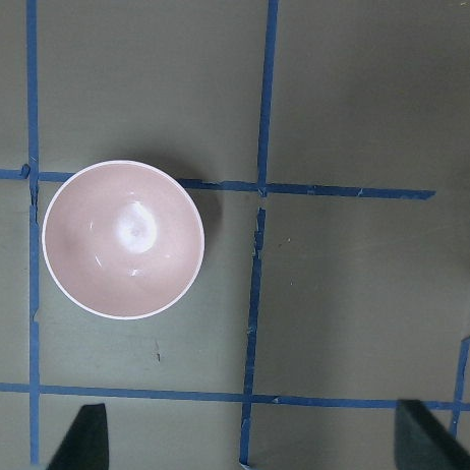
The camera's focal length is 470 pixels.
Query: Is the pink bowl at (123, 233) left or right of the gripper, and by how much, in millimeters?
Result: 105 mm left
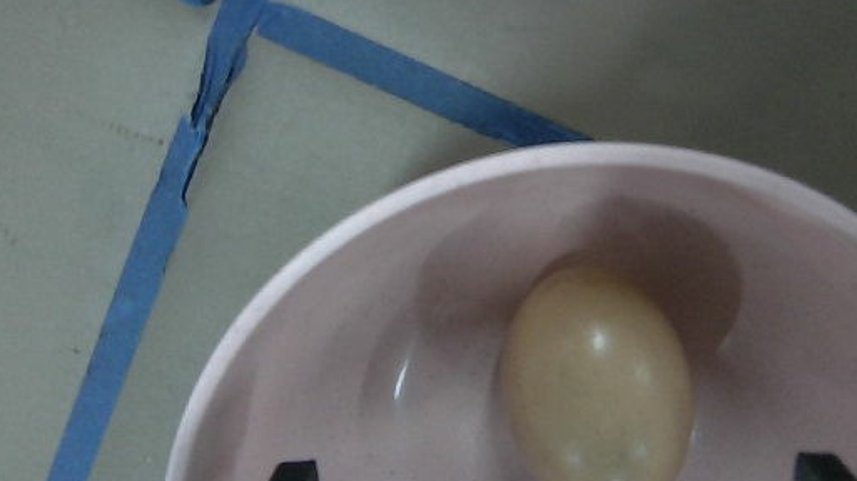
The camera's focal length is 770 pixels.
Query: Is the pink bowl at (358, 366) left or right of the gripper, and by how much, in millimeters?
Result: 43 mm left
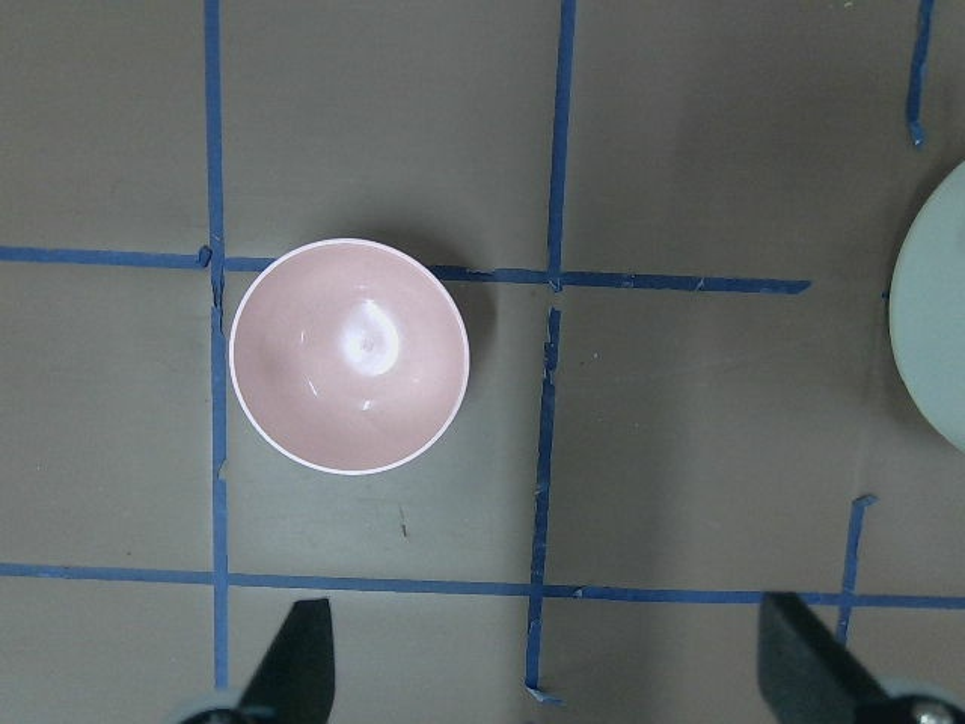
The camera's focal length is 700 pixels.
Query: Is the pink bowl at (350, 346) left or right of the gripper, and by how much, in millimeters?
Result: 109 mm left
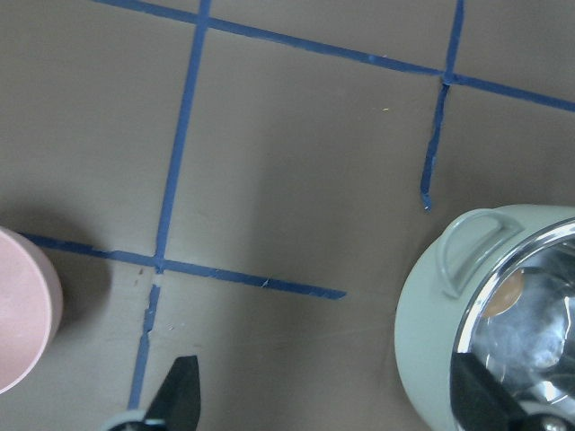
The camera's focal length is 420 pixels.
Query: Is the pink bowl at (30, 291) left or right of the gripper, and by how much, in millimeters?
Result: 257 mm left
